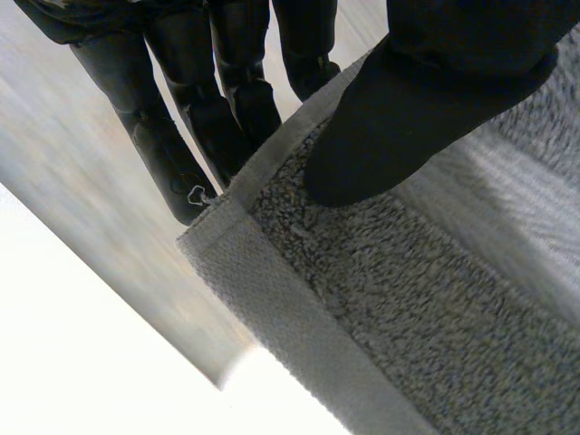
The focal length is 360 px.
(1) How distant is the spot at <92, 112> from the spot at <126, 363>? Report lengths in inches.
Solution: 14.3
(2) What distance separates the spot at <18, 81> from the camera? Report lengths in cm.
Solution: 50.6
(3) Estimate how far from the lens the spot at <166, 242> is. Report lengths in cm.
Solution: 57.0
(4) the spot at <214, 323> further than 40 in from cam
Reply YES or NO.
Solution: NO
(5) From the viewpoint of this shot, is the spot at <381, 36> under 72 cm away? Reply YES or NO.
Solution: YES
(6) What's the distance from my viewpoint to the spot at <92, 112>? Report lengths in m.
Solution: 0.525
